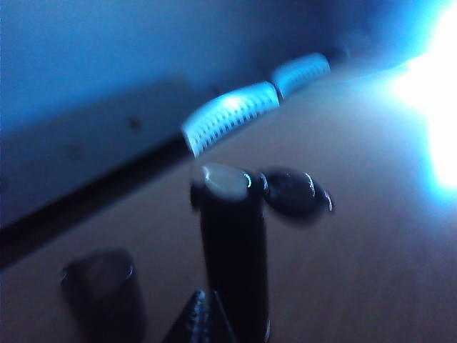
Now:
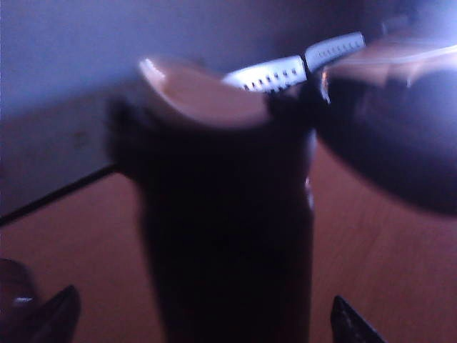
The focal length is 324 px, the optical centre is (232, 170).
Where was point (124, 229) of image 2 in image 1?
[154, 234]
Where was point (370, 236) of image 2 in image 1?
[313, 232]
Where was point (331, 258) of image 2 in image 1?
[289, 246]
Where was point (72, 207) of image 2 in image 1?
[111, 220]
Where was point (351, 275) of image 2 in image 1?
[300, 255]
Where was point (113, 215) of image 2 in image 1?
[144, 224]
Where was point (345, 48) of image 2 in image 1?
[311, 73]
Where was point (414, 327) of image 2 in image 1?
[331, 280]
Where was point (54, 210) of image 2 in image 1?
[99, 223]
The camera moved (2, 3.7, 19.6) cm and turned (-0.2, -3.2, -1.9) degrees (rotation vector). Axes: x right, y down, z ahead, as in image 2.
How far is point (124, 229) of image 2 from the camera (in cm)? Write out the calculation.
In image 1: (154, 234)
Lens distortion: small
Without the rotation = (154, 234) rotated by (0.2, 3.2, 1.9) degrees = (171, 230)
Disparity in x = 171 − 124 = 47 px
Pixels from centre = 171 − 232 = -61 px
Depth = (focal length × move right − pixels from centre × move ahead) / disparity = (324 × 2 − (-61) × 19.6) / 47 = (648 − (-1195.6)) / 47 = 1843.6 / 47 = 39.2 cm
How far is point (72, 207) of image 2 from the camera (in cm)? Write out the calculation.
In image 1: (111, 220)
Lens distortion: small
Without the rotation = (111, 220) rotated by (0.2, 3.2, 1.9) degrees = (130, 214)
Disparity in x = 130 − 72 = 58 px
Pixels from centre = 130 − 232 = -102 px
Depth = (focal length × move right − pixels from centre × move ahead) / disparity = (324 × 2 − (-102) × 19.6) / 58 = (648 − (-1999.2)) / 58 = 2647.2 / 58 = 45.6 cm
